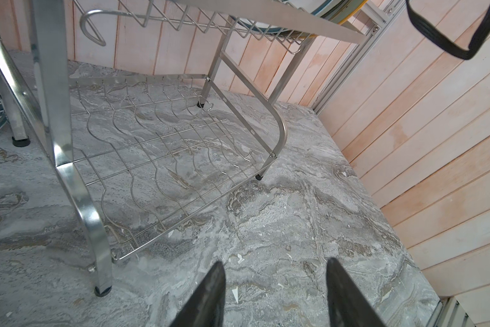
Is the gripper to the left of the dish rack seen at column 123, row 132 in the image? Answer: no
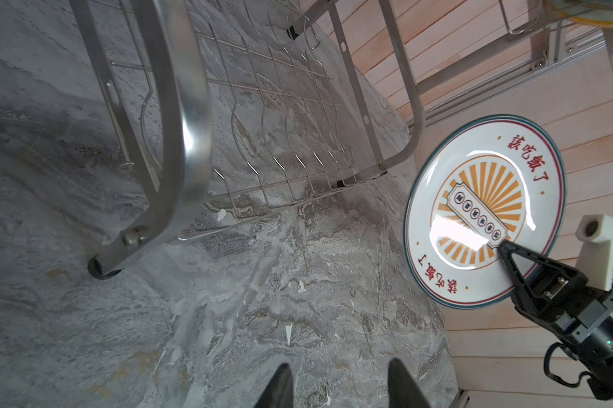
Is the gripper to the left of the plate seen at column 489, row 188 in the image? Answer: yes
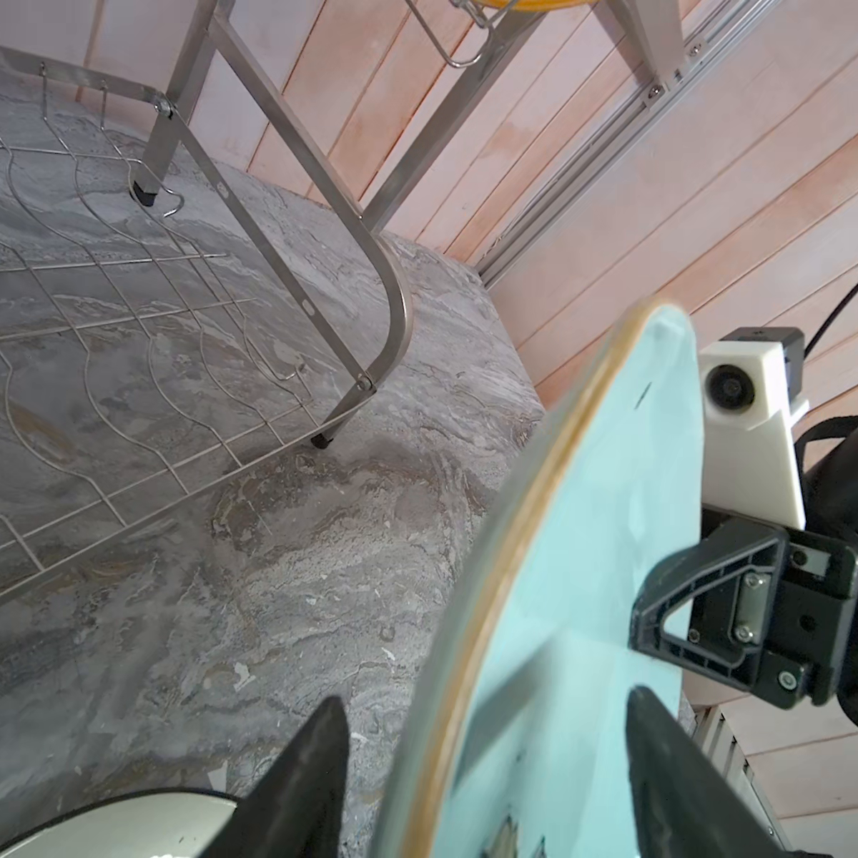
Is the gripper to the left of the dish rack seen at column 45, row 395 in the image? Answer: no
